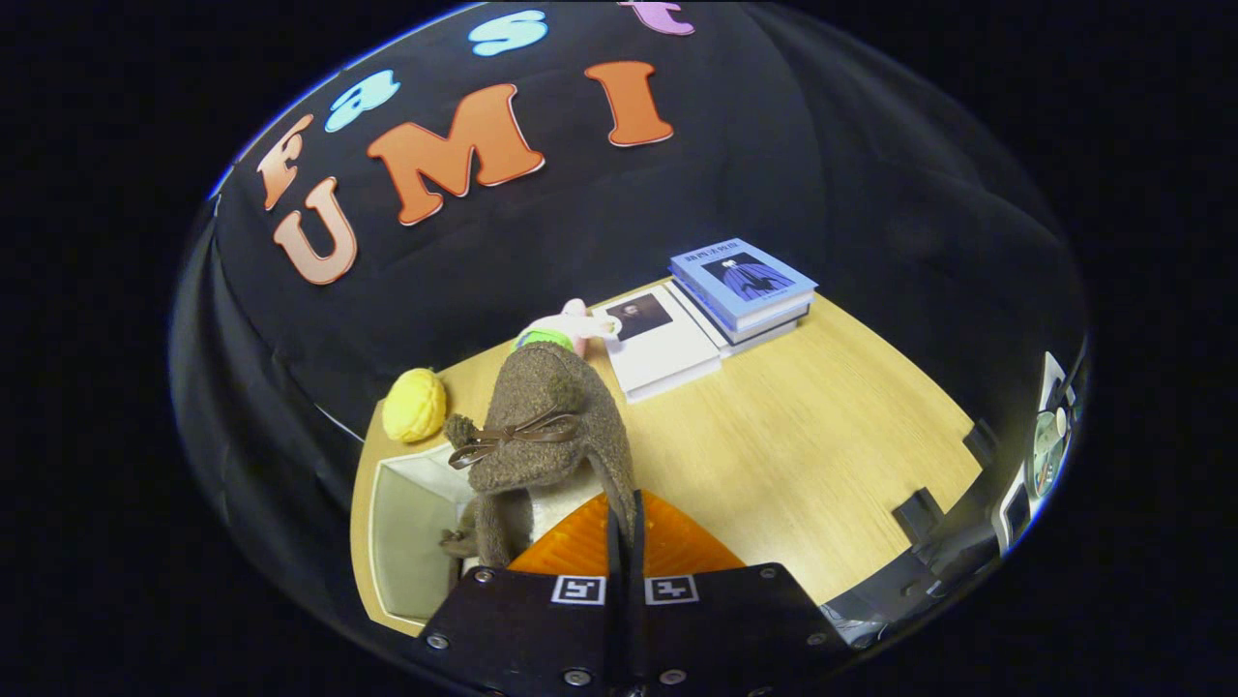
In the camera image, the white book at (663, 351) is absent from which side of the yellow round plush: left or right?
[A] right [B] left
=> [B]
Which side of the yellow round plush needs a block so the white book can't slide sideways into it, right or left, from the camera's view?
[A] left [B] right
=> [B]
